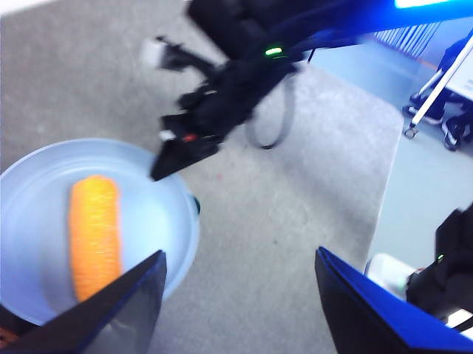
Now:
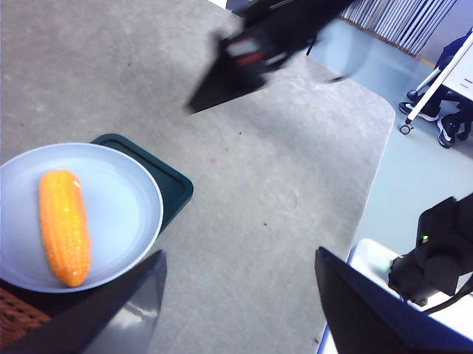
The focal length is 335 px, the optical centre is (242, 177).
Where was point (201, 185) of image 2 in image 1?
[208, 203]
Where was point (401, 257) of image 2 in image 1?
[418, 272]
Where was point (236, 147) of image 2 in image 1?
[243, 161]
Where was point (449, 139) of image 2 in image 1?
[455, 142]
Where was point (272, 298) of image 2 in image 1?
[286, 322]
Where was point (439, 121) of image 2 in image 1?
[443, 123]
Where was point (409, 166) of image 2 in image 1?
[416, 170]
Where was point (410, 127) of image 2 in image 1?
[415, 131]
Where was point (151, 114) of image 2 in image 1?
[155, 131]
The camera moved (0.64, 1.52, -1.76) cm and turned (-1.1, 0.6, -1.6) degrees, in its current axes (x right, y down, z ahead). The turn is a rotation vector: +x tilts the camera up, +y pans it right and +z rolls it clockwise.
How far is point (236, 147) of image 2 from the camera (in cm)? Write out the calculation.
Same point in image 1: (243, 161)
Lens distortion: small
Without the rotation = (243, 161) rotated by (1.1, -0.6, 1.6) degrees = (240, 155)
Disparity in y = 155 - 147 = 8 px, too small to triangulate
Depth by eye ≈ 58.4 cm
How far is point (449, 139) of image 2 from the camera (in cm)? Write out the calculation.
Same point in image 1: (455, 142)
Lens distortion: small
Without the rotation = (455, 142) rotated by (1.1, -0.6, 1.6) degrees = (452, 142)
Disparity in x = 452 - 449 = 3 px, too small to triangulate
Depth by eye ≈ 237.7 cm
